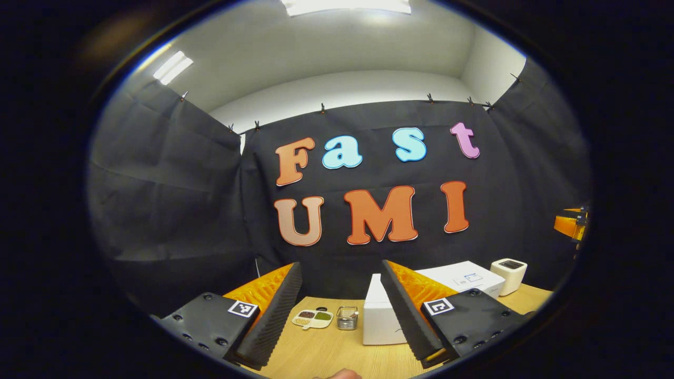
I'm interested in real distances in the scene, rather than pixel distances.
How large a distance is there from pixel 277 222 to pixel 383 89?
1806 millimetres

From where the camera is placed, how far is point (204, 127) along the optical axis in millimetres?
757

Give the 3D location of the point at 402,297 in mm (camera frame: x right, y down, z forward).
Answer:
(43, 79, 83)

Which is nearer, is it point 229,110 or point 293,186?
point 293,186

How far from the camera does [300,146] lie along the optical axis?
1031 millimetres

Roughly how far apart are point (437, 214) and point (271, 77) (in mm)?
2522

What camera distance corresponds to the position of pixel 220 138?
916 millimetres

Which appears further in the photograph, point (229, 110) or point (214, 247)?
point (229, 110)

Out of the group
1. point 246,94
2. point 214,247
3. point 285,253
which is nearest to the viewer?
point 214,247

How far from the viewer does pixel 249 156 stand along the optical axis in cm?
109.9

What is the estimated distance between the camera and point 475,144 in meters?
0.710

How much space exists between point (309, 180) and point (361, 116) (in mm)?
589

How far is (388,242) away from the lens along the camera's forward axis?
0.791 meters

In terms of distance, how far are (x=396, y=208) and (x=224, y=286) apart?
103.9 centimetres

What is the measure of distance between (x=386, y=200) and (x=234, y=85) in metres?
2.605

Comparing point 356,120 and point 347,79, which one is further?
point 347,79

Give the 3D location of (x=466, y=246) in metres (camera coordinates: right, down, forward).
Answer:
(0.693, 0.329, 0.653)

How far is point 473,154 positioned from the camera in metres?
0.708

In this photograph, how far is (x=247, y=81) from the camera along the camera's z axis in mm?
1615

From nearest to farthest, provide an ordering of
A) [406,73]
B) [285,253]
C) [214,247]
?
[214,247]
[285,253]
[406,73]

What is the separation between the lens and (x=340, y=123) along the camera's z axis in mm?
1027

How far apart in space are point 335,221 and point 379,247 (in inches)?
10.92

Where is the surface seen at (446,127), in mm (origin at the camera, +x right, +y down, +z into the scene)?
(694, -461, 822)
